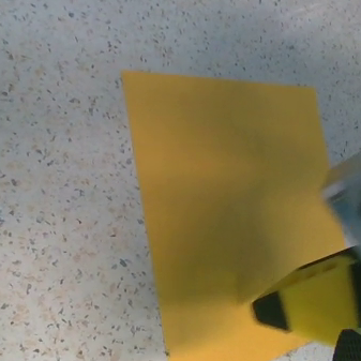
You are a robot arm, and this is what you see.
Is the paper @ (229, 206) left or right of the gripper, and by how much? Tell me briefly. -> 6.4 cm to the right, more or less.
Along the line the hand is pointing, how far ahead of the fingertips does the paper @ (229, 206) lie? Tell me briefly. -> Roughly 18.0 cm ahead of the tips.
